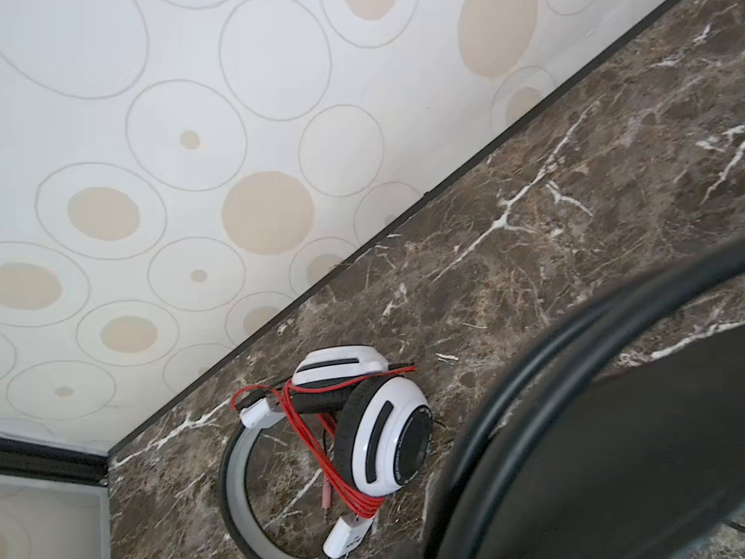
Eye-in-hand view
(1) How wide is the black headphones near 345,384, so I know how far to open the claw? Round it. Spell it out.
Solution: sixteen centimetres
